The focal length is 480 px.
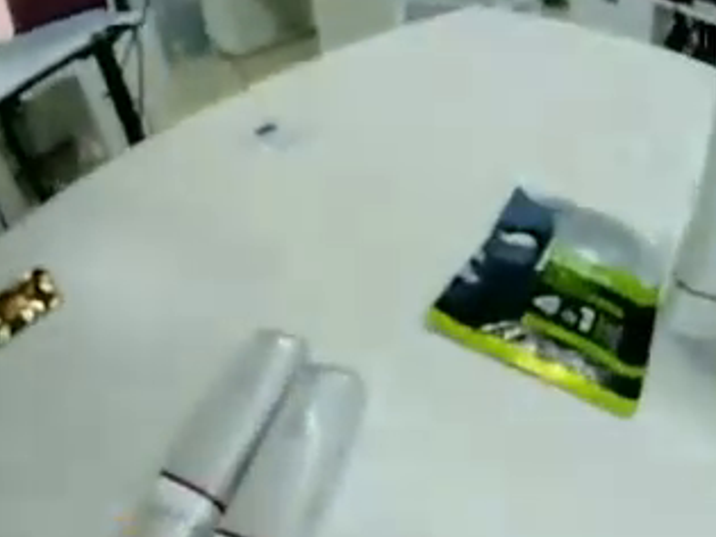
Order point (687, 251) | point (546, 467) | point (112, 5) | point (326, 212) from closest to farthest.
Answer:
1. point (546, 467)
2. point (687, 251)
3. point (326, 212)
4. point (112, 5)

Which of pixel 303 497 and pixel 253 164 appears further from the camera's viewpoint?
pixel 253 164

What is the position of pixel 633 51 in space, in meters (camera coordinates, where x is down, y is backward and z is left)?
(-0.397, -0.694, -0.497)

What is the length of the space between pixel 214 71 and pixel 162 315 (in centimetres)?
321.2

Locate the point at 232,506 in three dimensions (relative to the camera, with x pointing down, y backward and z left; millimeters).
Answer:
(83, -150, 42)

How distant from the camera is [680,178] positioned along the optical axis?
35.6 centimetres

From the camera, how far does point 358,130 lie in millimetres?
437

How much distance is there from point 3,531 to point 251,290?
0.196 m

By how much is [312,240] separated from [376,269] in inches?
2.07

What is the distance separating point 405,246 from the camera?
0.298 metres

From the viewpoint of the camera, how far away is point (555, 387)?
212mm

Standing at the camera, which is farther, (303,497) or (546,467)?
(546,467)

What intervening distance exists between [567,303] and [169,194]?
1.039 ft

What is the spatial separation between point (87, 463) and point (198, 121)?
0.416 m

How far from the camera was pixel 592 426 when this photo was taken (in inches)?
7.62

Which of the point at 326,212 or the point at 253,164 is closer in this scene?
the point at 326,212

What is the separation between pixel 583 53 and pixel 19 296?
79.7 cm

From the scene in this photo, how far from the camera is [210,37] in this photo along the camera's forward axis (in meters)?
3.254

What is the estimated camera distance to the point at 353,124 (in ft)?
1.477

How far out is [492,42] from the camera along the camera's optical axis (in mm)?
681

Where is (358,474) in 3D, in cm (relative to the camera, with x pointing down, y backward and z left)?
(8.4, -18.6, -0.2)

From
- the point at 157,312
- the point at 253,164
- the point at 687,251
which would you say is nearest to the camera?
the point at 687,251

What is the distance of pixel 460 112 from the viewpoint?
1.499 ft
